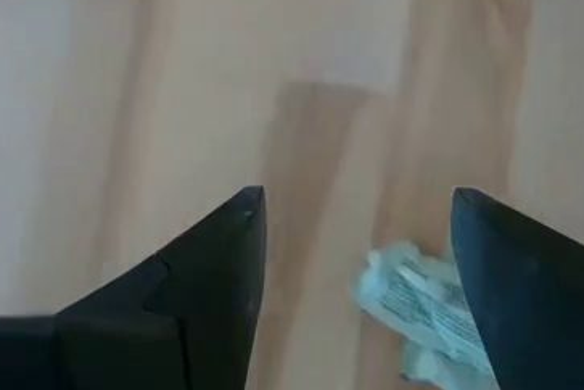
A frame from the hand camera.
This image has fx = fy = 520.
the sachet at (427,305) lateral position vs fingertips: Right 2.9 cm
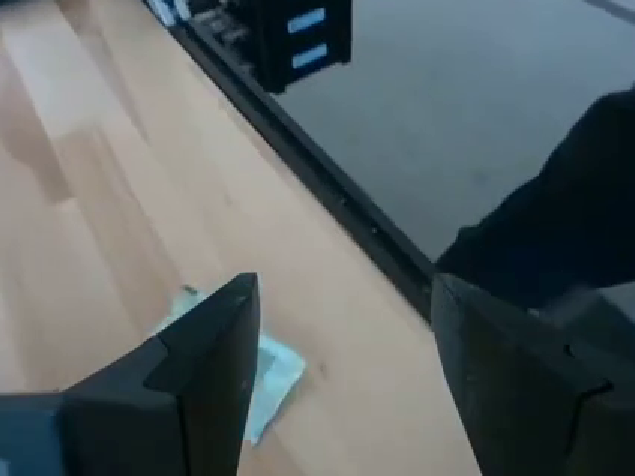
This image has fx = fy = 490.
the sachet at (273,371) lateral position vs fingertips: Left 2.1 cm
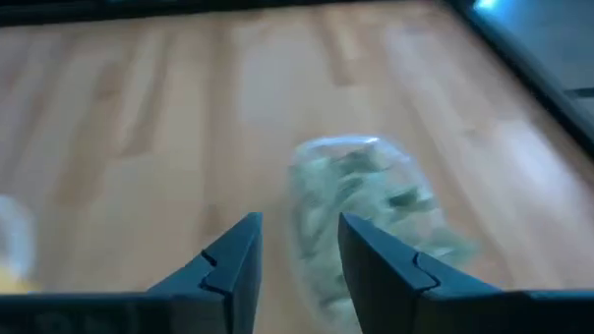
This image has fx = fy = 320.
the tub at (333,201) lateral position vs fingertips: Right 2.8 cm
